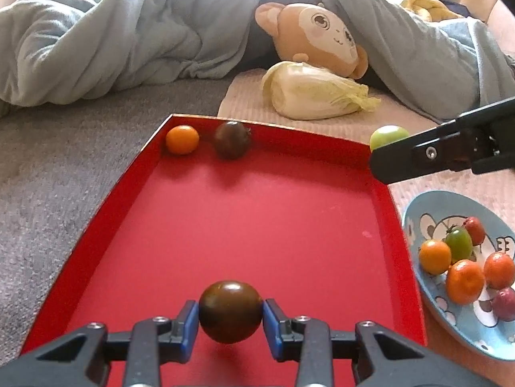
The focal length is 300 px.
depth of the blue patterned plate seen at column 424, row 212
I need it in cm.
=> I'd say 26.2 cm.
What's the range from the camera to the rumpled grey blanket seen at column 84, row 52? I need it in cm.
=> Estimated at 35.1 cm.
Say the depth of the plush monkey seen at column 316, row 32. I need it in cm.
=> The plush monkey seen at column 316, row 32 sits about 40.0 cm away.
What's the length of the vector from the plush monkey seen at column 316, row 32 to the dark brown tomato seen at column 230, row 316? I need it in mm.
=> 481 mm or so.
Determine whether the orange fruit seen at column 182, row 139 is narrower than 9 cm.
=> Yep
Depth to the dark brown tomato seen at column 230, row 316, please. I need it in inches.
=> Somewhere near 5.7 in.
